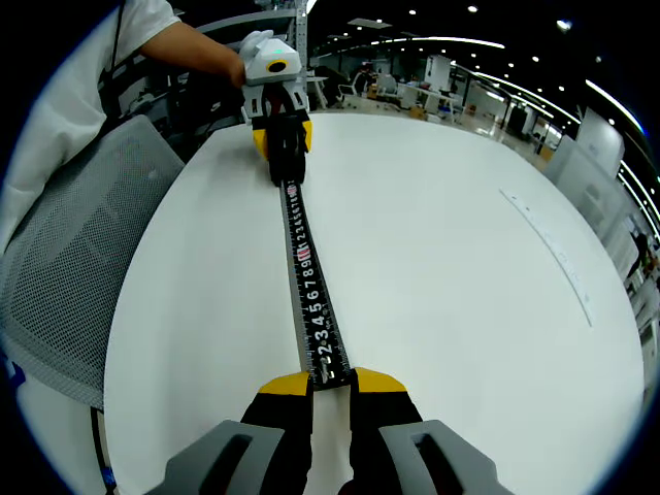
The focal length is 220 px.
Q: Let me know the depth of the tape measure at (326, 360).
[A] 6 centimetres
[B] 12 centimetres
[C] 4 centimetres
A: B
